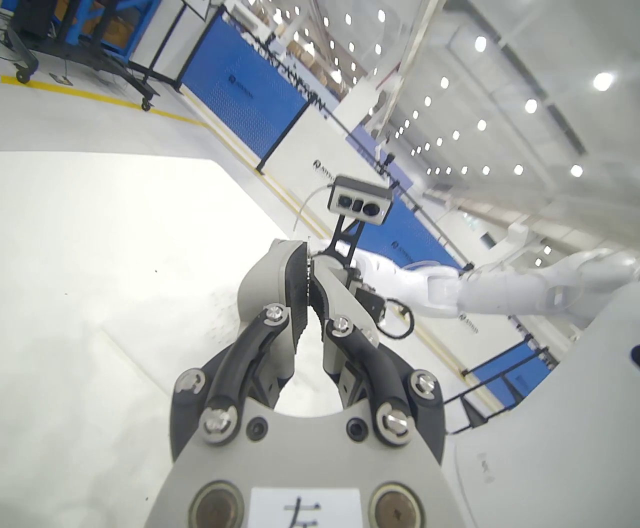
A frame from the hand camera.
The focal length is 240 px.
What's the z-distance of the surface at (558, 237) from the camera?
Around 426.6 centimeters

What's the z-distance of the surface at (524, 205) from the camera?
Around 516.9 centimeters

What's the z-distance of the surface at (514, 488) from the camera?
Around 24.9 centimeters

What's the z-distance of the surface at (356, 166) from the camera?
Around 310.6 centimeters

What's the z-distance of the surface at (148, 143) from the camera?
Around 184.9 centimeters

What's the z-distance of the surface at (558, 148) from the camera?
Around 385.0 centimeters

